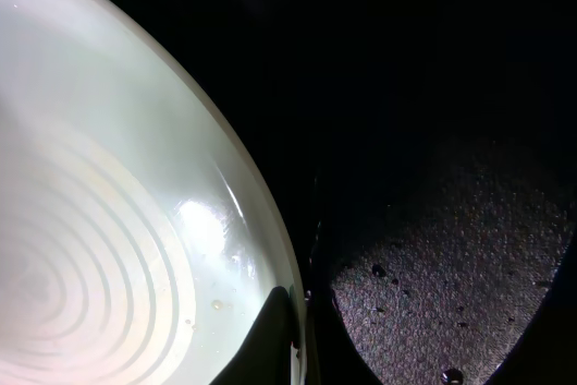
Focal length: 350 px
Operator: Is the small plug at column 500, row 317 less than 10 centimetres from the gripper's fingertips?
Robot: can't see any small plug
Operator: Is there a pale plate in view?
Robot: yes
